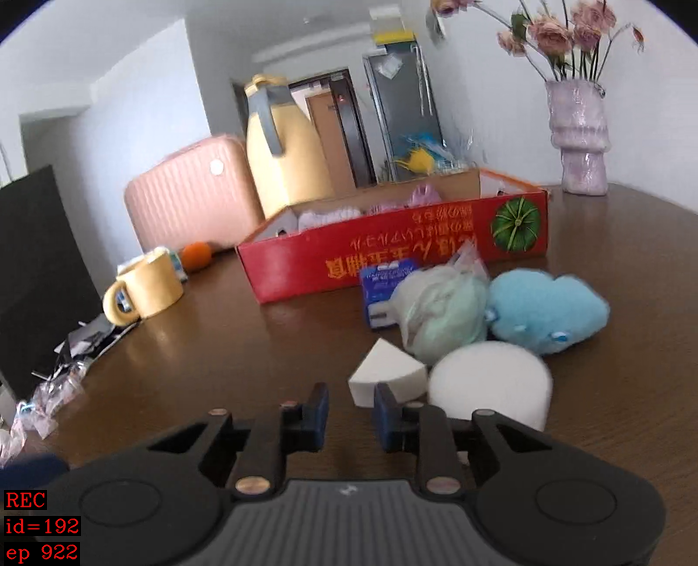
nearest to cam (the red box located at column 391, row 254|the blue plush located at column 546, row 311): The blue plush.
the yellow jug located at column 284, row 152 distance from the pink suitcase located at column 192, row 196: 22.5 cm.
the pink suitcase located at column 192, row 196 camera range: 57.1 cm.
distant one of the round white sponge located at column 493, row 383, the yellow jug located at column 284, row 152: The yellow jug.
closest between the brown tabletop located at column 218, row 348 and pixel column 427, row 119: The brown tabletop located at column 218, row 348.
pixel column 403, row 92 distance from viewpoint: 249.7 cm.
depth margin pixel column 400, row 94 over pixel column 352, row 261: 219.1 cm.
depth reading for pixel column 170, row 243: 61.7 cm.
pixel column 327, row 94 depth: 413.4 cm.
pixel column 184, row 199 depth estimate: 57.2 cm.
